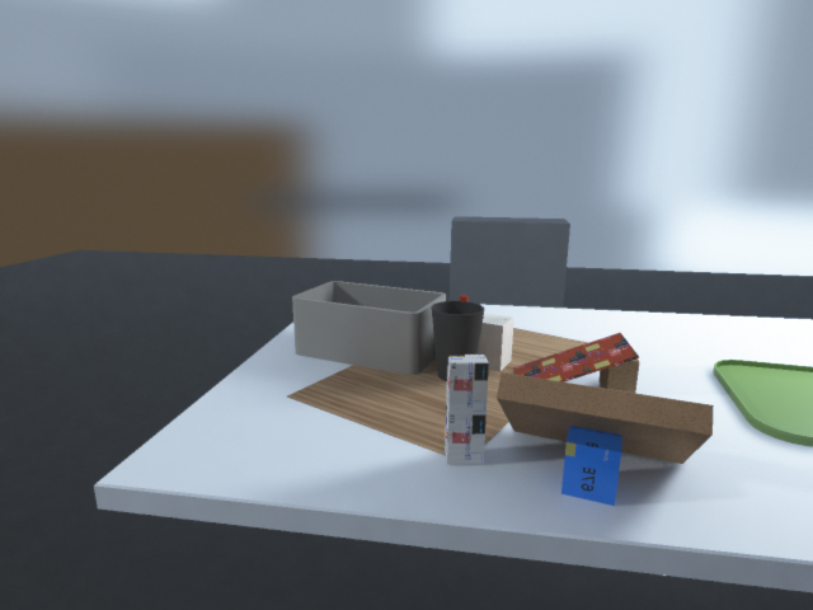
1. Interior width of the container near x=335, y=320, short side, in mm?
roughly 116 mm
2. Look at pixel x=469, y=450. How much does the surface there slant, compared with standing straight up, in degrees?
roughly 0°
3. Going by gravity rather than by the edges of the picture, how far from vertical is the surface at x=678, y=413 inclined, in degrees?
roughly 39°
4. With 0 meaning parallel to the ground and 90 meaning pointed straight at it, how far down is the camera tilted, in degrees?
roughly 16°
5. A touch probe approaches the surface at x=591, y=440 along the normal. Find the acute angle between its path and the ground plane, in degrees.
roughly 89°
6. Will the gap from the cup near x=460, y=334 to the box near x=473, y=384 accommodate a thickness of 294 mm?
no
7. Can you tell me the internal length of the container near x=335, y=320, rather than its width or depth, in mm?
roughly 199 mm
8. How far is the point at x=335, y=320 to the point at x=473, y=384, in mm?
roughly 320 mm
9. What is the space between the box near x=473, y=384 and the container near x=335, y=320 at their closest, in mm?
roughly 203 mm
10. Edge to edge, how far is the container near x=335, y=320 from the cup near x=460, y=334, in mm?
roughly 14 mm
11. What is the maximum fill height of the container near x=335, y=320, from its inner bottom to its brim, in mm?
roughly 85 mm
